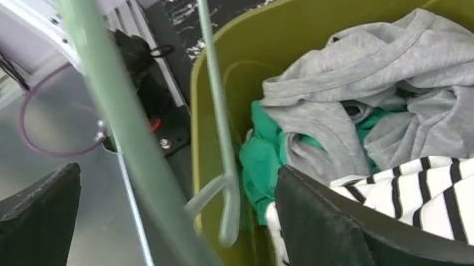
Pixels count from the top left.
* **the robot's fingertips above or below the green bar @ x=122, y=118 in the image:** below
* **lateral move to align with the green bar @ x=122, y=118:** left 1.4 centimetres
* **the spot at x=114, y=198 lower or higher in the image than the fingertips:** lower
